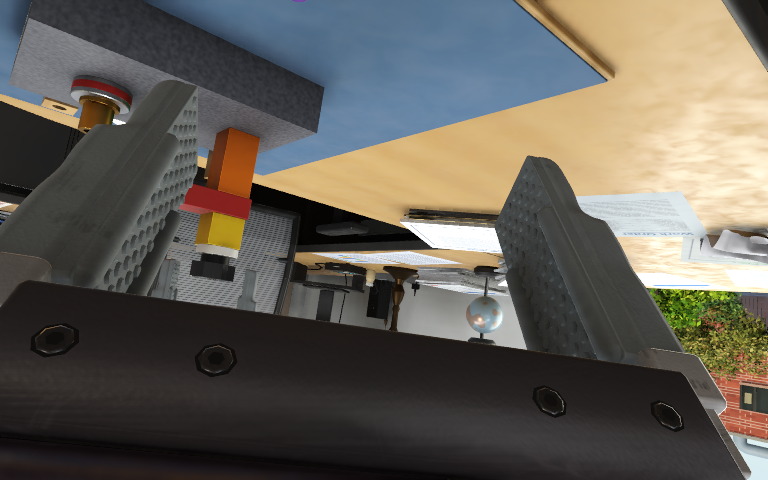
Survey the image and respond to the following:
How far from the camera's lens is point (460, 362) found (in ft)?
0.23

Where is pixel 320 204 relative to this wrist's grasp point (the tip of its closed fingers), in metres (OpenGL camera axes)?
(-0.302, 0.149, -2.294)

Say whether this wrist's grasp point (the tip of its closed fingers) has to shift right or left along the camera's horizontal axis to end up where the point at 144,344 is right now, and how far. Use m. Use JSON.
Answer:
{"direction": "left", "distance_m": 0.022}

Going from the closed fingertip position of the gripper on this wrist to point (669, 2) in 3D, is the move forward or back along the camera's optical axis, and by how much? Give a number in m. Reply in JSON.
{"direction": "forward", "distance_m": 0.154}

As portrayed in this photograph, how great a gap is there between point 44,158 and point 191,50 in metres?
1.75

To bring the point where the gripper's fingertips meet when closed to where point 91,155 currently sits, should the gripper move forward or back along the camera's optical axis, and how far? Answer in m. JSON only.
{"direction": "back", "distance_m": 0.052}

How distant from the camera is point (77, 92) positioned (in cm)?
39.9

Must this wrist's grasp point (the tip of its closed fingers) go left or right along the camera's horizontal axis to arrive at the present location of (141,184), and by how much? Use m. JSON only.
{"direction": "left", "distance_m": 0.041}

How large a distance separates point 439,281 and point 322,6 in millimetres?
1535

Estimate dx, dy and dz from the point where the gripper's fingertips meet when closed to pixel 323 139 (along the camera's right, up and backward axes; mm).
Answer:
(-66, 98, -457)

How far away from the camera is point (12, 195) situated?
1.69 metres

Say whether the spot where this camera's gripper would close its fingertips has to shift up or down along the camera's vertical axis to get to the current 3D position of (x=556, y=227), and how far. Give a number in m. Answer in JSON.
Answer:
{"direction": "down", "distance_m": 0.020}

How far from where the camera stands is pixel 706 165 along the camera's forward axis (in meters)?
0.55

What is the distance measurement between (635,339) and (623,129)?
0.45m

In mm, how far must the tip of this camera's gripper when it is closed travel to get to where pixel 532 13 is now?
233

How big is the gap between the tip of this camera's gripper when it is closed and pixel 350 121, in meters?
0.40

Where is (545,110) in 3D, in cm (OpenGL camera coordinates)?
(15.1, 12.1, -47.2)

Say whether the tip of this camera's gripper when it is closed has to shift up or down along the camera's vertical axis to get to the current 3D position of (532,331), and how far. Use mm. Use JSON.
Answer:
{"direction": "down", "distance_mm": 46}

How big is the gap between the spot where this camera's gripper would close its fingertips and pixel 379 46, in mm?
262

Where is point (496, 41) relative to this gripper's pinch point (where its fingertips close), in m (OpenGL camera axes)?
(0.086, 0.117, -0.204)
